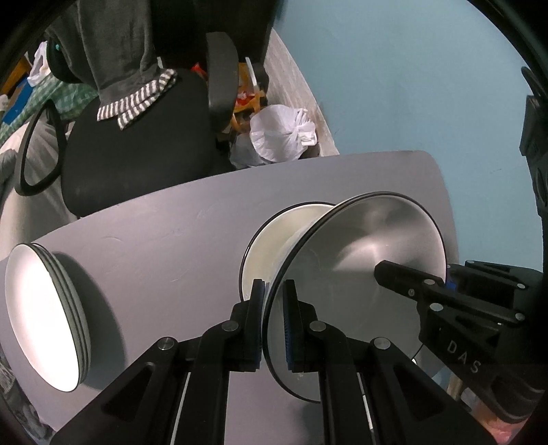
**Question:** what depth is the white plastic bag at (281, 134) at
(A) 0.34 meters (B) 0.96 meters (C) 0.57 meters (D) 0.20 meters
**Answer:** (C)

**Question:** For the log: distance between the spot at pixel (136, 86) and the bowl at (360, 253)?
(A) 0.44 meters (B) 0.63 meters
**Answer:** (B)

**Question:** Tell me the distance from the camera to the grey table at (164, 246).
(A) 0.07 meters (B) 0.11 meters (C) 0.04 meters (D) 0.18 meters
**Answer:** (D)

